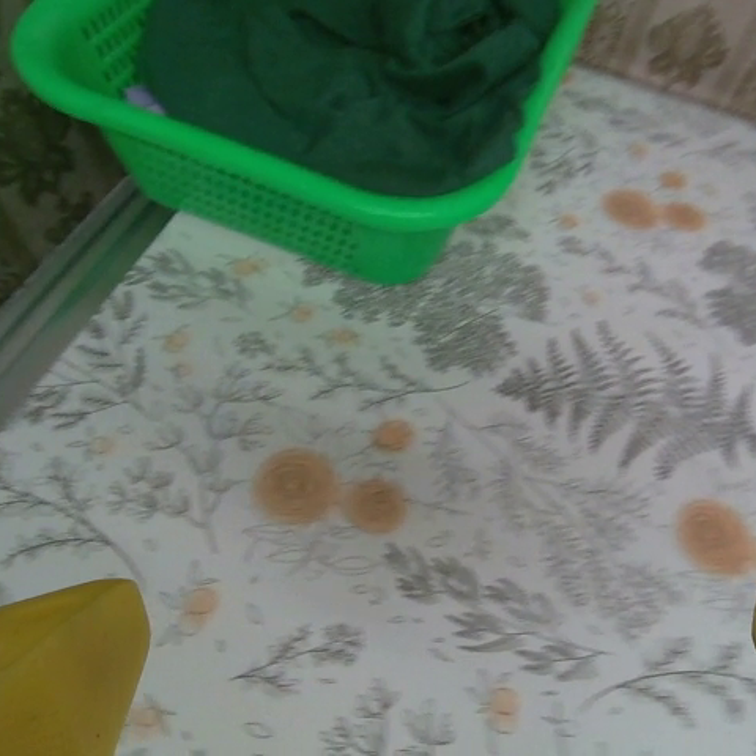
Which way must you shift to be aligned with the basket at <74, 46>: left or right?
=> left
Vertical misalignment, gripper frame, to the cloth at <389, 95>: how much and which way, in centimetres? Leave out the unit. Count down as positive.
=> -6.5
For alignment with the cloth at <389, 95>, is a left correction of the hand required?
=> yep
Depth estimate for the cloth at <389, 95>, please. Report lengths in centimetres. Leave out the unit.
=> 34.8
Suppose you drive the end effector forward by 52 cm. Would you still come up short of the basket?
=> nope
